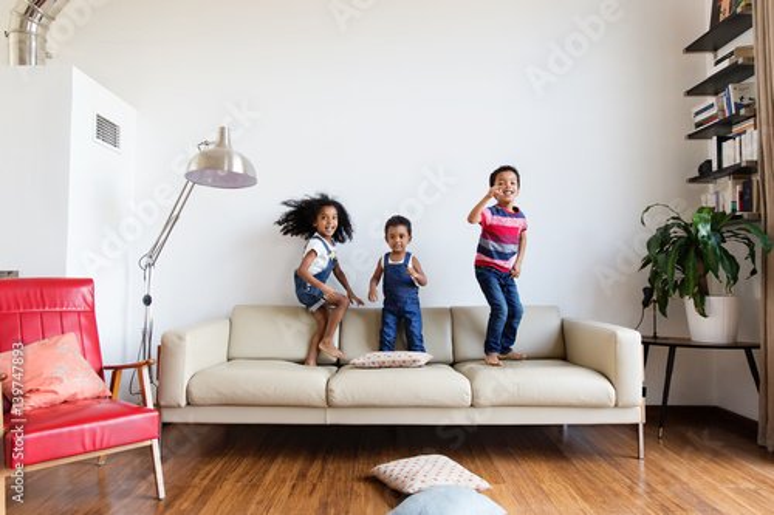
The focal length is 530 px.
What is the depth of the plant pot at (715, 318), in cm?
298.6
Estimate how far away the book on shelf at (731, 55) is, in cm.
301.1
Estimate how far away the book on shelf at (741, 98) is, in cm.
309.4
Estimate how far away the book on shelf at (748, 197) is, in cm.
301.2
